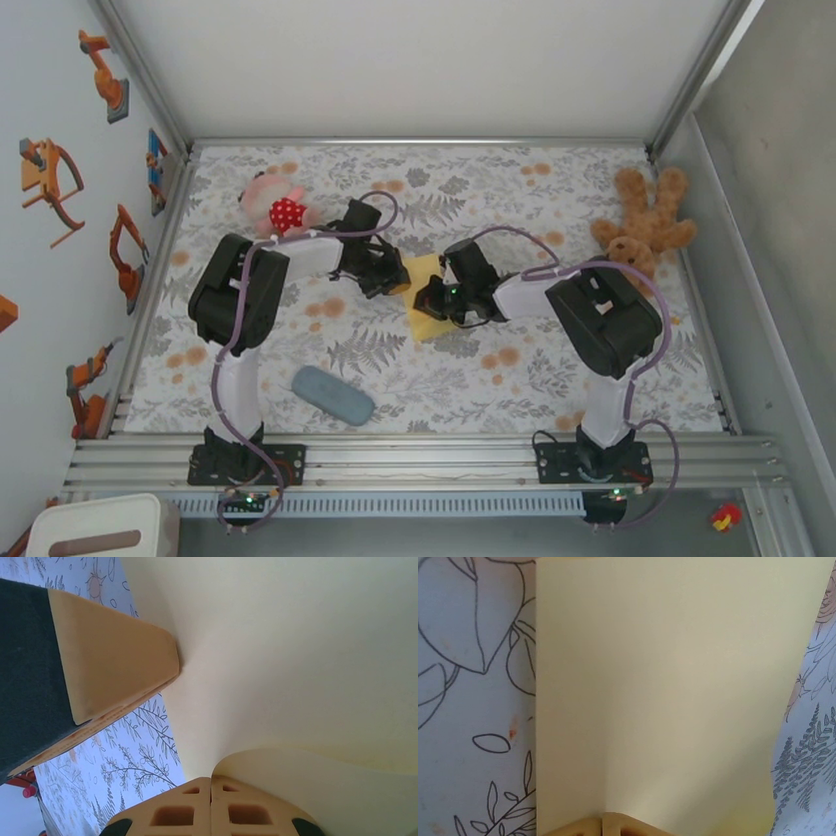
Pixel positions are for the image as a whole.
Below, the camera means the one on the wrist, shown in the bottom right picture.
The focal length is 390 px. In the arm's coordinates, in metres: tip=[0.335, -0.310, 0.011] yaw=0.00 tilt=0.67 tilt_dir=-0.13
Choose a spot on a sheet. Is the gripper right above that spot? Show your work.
Sheet: pixel (677, 668)
Spot straight below the gripper: (597, 831)
Error right in the image ≈ 0.021 m
Error up in the image ≈ 0.038 m
Image right, in the arm's axes = (cos(yaw), sin(yaw)) = (cos(0.00), sin(0.00)) = (1.000, 0.000)
Image up, in the arm's axes = (-sin(yaw), cos(yaw)) = (0.000, 1.000)
Move = error right × image right + error up × image up = 0.021 × (1.000, 0.000) + 0.038 × (0.000, 1.000) = (0.021, 0.038) m
Target = tip + move = (0.335, -0.310) + (0.021, 0.038) = (0.356, -0.272) m
Distance to move = √(0.021² + 0.038²) = 0.043 m
Lined up (within 0.02 m)? 0.043 ≥ 0.02, so no
